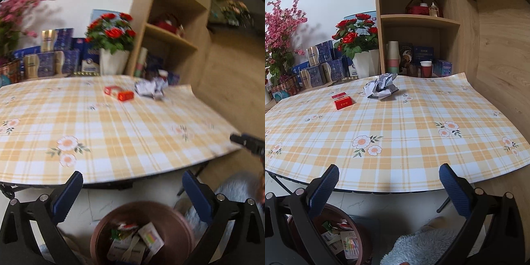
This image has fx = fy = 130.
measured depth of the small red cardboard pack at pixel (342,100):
15 inches
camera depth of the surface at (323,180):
3 inches
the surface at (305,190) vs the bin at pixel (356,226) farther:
The bin at pixel (356,226)
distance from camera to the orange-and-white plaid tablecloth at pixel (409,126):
12 inches
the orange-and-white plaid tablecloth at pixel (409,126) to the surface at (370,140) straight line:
4 inches
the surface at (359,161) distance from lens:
9 inches
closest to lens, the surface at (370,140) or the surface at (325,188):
The surface at (325,188)
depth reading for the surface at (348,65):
31 inches
